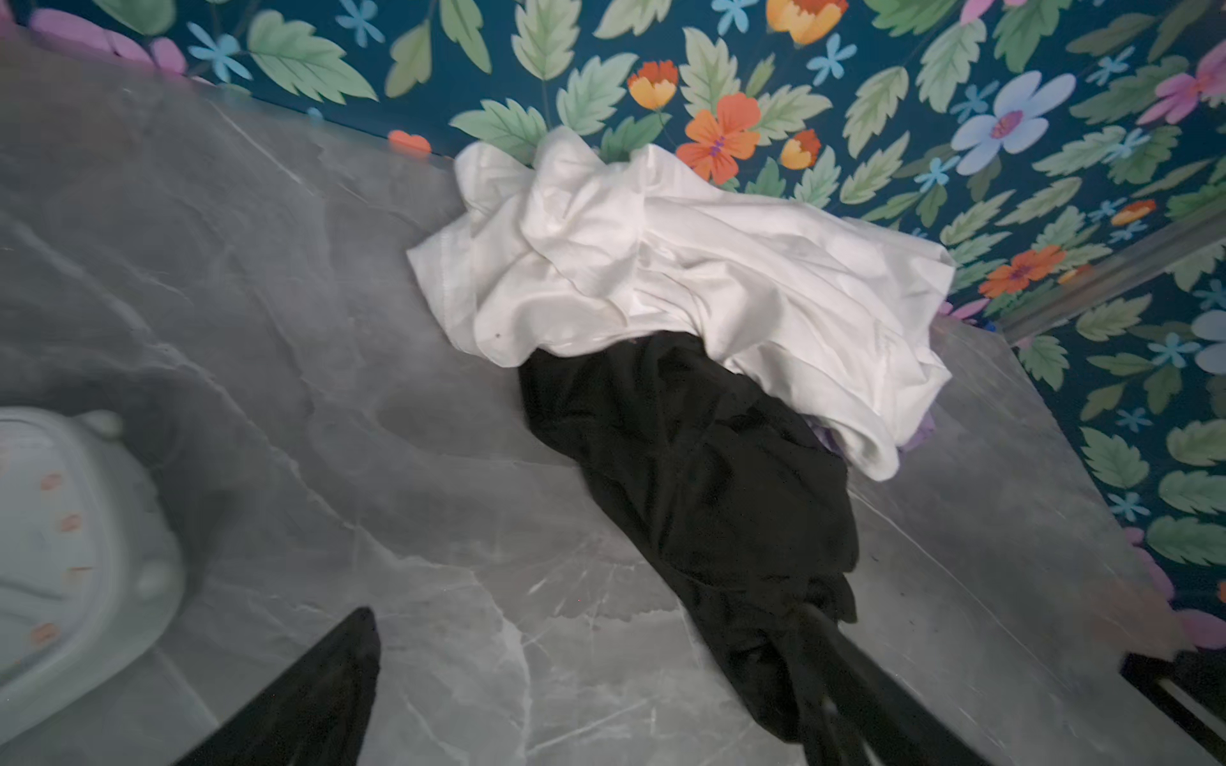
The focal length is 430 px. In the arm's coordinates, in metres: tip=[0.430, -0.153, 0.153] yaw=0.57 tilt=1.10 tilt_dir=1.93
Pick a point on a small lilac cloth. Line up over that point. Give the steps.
Small lilac cloth: at (827, 435)
Where the gripper would land: (474, 669)
Offset right in the image ≈ 0.188 m
Offset up in the image ≈ 0.115 m
Image right, in the arm's axes = (cos(yaw), sin(yaw)) = (cos(0.57), sin(0.57)) = (0.842, 0.540)
Image up, in the arm's axes = (-sin(yaw), cos(yaw)) = (-0.540, 0.842)
Move = offset right · image right + offset up · image up = 0.188 · (0.842, 0.540) + 0.115 · (-0.540, 0.842) = (0.096, 0.198) m
New position = tip + move = (0.430, -0.153) + (0.096, 0.198) = (0.526, 0.045) m
Distance to move = √(0.096² + 0.198²) = 0.220 m
Lined up already (within 0.02 m)? 0.220 ≥ 0.02, so no
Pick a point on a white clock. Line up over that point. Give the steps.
White clock: at (91, 565)
Where the gripper would land: (474, 669)
Offset right in the image ≈ -0.132 m
Offset up in the image ≈ 0.023 m
Image right, in the arm's axes = (cos(yaw), sin(yaw)) = (cos(0.57), sin(0.57)) = (0.842, 0.540)
Image up, in the arm's axes = (-sin(yaw), cos(yaw)) = (-0.540, 0.842)
Move = offset right · image right + offset up · image up = -0.132 · (0.842, 0.540) + 0.023 · (-0.540, 0.842) = (-0.124, -0.052) m
New position = tip + move = (0.430, -0.153) + (-0.124, -0.052) = (0.306, -0.205) m
Distance to move = √((-0.124)² + (-0.052)²) = 0.134 m
Lined up already (within 0.02 m)? 0.134 ≥ 0.02, so no
